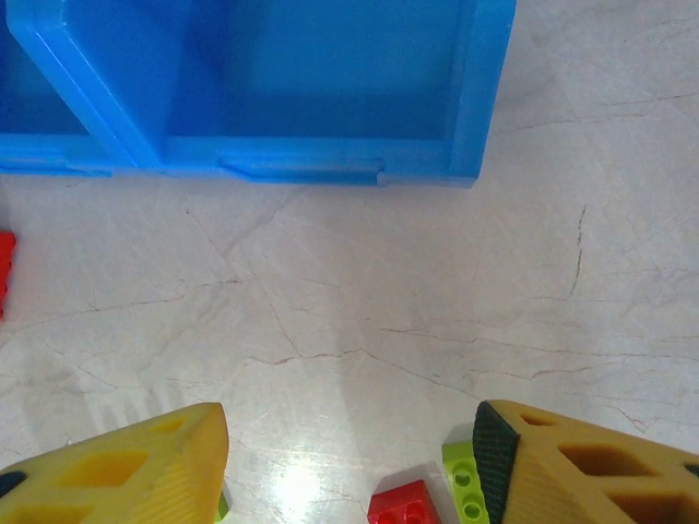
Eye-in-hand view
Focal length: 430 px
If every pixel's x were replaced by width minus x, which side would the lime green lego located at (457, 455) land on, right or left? left
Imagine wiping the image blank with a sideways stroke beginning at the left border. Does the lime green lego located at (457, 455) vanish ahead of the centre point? no
